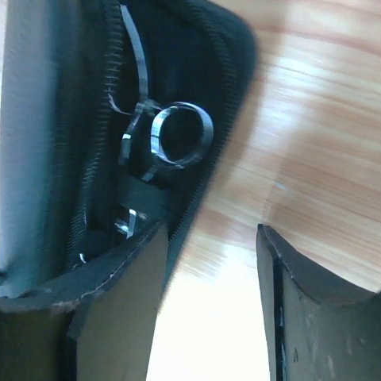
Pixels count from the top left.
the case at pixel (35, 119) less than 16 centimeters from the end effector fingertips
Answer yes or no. Yes
